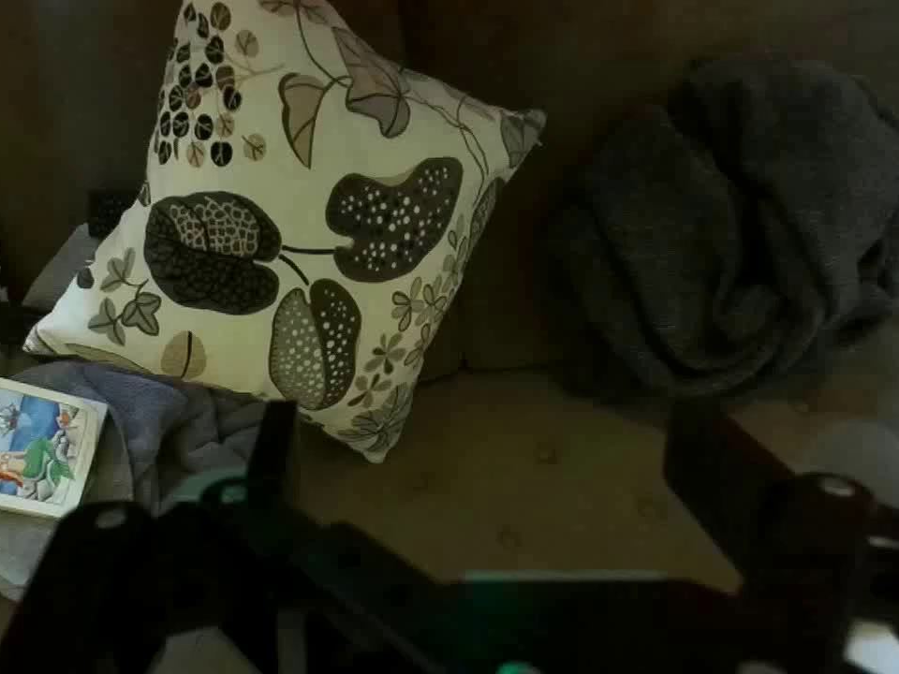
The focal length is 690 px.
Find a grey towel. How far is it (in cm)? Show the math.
Position in the image: (746, 221)
Edge pixels: (683, 84), (821, 351)
Apparent size = √((821 − 683)² + (351 − 84)²) = 301 px
Physical size ≈ 33.0 cm
Distance from the camera = focal length × physical size / apparent size = 690 × 33.0 / 301 = 75.6 cm
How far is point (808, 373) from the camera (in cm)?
86.6
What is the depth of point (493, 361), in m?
0.941
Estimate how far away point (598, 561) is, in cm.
72.9
